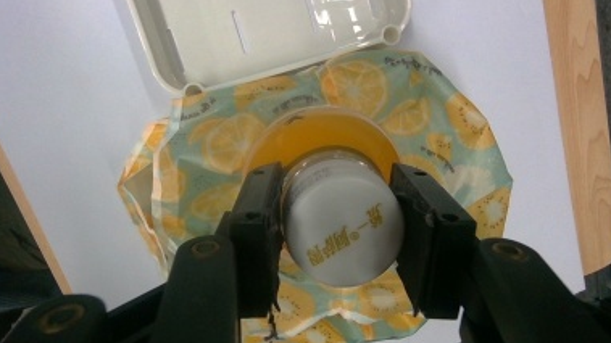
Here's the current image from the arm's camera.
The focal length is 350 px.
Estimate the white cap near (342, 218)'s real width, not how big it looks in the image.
Looks like 3.0 cm.

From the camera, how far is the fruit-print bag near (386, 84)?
Looks like 25.3 cm.

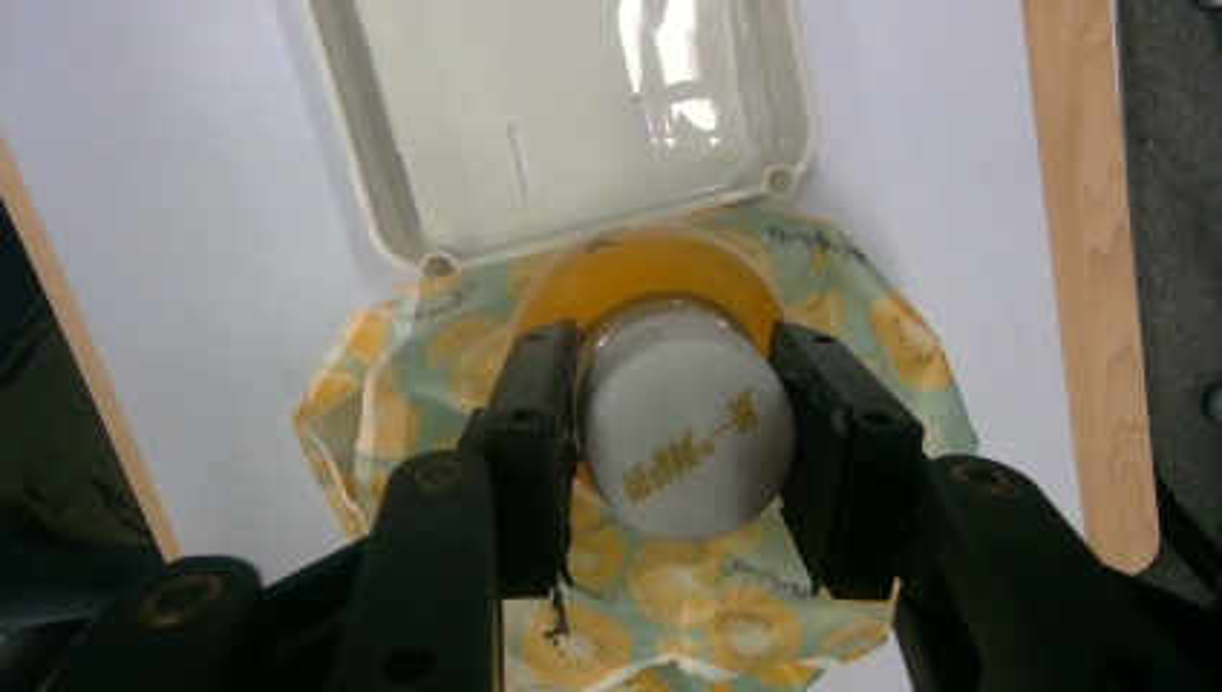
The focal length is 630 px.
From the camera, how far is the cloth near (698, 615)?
Looks like 27.2 cm.

